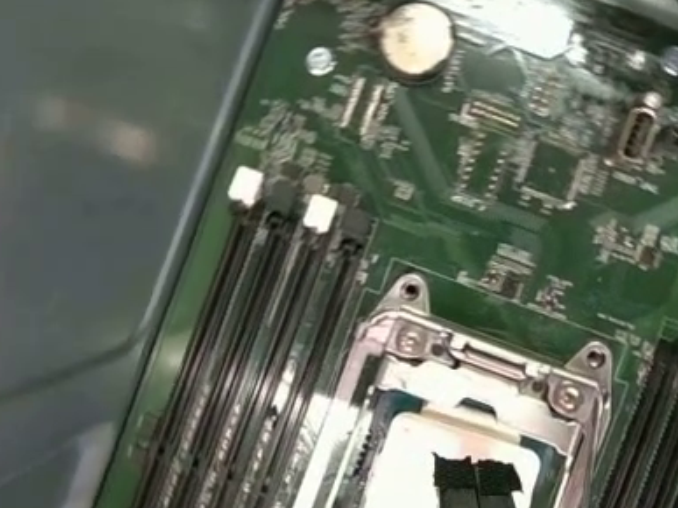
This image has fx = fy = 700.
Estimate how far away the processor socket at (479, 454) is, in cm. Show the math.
True span ≈ 7.6 cm
Edges: (333, 403), (586, 492)
Span in pixels = √((586 - 333)² + (492 - 403)²) = 268 px
Distance from the camera = focal length × true span / span in pixels = 700 × 7.6 / 268 = 19.9 cm
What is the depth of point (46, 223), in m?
0.12
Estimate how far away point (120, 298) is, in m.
0.17
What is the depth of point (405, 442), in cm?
19.0
